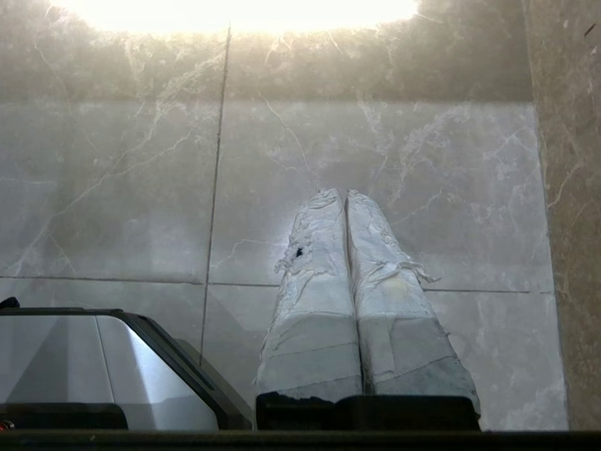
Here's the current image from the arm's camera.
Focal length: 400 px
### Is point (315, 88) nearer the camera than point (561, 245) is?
no

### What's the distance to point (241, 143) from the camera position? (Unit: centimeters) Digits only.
68.3

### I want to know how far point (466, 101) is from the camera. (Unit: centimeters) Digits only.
68.7

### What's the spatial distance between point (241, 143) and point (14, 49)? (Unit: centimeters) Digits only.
46.4

